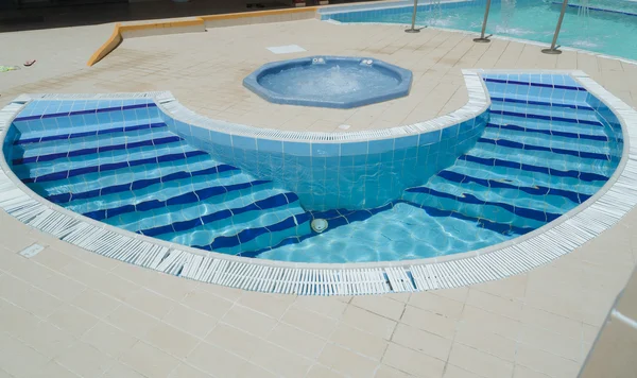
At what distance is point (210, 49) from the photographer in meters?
7.88

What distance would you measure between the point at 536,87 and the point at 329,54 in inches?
132

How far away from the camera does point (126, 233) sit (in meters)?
3.11

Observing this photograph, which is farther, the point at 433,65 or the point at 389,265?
the point at 433,65

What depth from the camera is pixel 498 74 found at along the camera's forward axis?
636 cm

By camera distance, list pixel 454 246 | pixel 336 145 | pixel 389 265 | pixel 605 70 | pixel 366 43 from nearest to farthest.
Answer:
pixel 389 265, pixel 454 246, pixel 336 145, pixel 605 70, pixel 366 43

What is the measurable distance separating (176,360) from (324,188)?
2532 mm

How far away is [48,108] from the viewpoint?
5453 mm

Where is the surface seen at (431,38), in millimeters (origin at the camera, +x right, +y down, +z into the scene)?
(2241, -2978, 8453)

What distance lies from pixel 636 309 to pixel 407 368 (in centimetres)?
169

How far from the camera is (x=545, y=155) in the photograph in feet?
15.9

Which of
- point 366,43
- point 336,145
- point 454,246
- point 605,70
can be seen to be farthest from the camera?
point 366,43

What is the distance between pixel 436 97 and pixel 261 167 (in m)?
2.52

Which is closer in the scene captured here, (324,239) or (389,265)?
(389,265)

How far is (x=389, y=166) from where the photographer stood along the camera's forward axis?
4.53m

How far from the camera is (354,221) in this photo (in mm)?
4086

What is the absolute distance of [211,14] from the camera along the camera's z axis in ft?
33.1

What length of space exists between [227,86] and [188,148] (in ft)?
4.74

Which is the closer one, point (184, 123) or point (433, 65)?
point (184, 123)

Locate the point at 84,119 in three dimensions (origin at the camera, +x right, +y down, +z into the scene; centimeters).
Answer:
(-299, -89, 545)

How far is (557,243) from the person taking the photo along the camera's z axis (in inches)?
116

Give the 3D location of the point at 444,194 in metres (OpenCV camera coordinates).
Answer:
(1.28, 0.06, 4.33)

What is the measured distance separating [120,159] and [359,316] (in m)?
3.57
